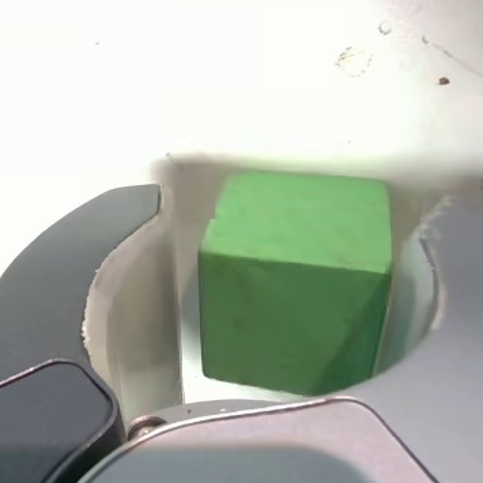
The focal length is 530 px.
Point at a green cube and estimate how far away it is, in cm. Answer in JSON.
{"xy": [297, 246], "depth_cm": 10.9}
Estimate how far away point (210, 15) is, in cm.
12.2
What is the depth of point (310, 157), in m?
0.134
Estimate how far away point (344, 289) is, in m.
0.105
